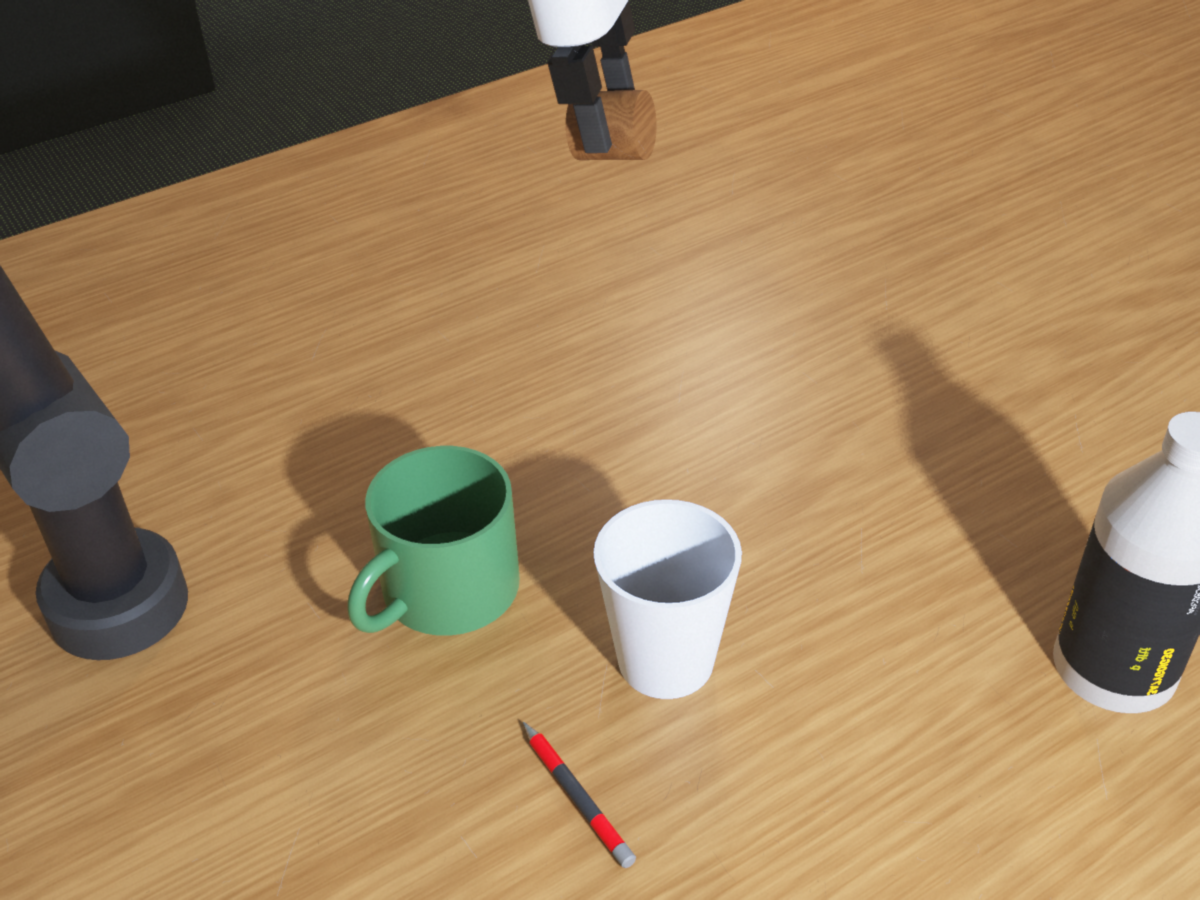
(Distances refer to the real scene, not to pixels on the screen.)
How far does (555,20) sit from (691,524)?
293 mm

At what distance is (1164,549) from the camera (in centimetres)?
66.9

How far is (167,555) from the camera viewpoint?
80.7cm

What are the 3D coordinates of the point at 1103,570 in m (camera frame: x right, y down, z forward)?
(0.260, 0.062, 0.703)

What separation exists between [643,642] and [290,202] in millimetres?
601

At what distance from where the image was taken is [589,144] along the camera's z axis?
830 mm

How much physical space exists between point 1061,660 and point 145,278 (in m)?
0.737

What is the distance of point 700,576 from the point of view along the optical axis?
2.526 feet

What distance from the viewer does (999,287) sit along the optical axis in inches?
41.02

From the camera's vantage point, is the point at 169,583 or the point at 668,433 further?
the point at 668,433

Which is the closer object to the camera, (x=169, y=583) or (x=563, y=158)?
(x=169, y=583)

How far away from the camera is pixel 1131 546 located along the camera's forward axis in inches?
26.70

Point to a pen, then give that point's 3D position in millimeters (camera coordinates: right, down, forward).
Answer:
(581, 798), at (-10, 181, 709)

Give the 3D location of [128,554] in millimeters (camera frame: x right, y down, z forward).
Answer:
(-268, 59, 775)

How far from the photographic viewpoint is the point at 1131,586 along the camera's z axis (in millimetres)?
691

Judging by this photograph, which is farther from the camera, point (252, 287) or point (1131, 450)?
point (252, 287)

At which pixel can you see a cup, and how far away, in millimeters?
(667,571), 777 millimeters

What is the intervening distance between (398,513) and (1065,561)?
0.408 metres

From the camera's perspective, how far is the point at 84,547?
2.465 feet
